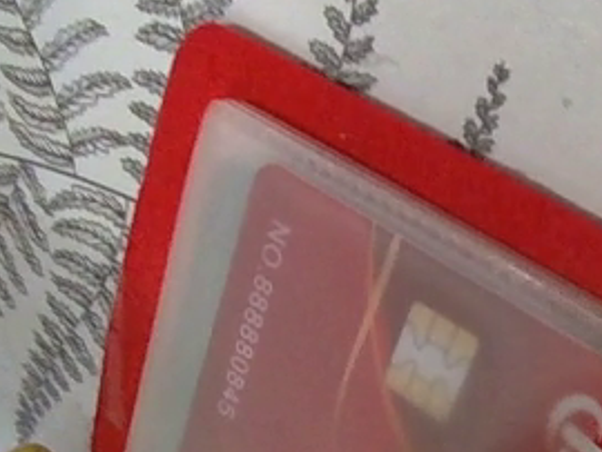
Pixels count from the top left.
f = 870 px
the card holder at column 467, row 188 distance from lens ... 0.09 meters.
closest between the spot at column 290, row 183 and the spot at column 154, row 295 ... The spot at column 290, row 183.
camera-to-credit cards at column 377, row 399 distance ... 0.10 meters.
the spot at column 525, row 359 depth estimate ... 0.08 meters.
lens-to-spot at column 476, row 87 distance ... 0.09 meters.
measured depth of the spot at column 284, row 290 ... 0.10 meters.
viewer distance to the spot at column 110, row 448 ... 0.14 meters.
the spot at column 286, row 286 range from camera ... 0.10 meters.
